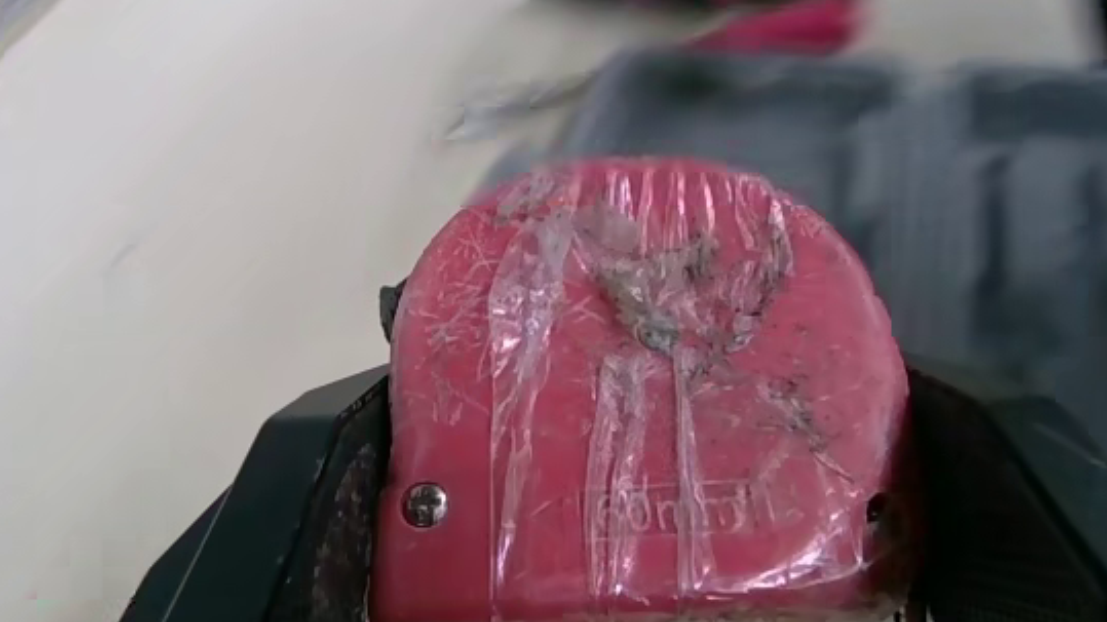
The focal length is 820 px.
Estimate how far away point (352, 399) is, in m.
0.084
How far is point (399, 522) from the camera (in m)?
0.078
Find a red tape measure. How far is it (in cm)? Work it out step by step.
Location: (635, 409)
Endpoints: (391, 405), (906, 405)
Apparent size = 906 − 391 = 515 px
Actual size ≈ 5.3 cm
Depth = focal length × actual size ÷ apparent size = 820 × 5.3 ÷ 515 = 8.4 cm
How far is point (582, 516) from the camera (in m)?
0.075
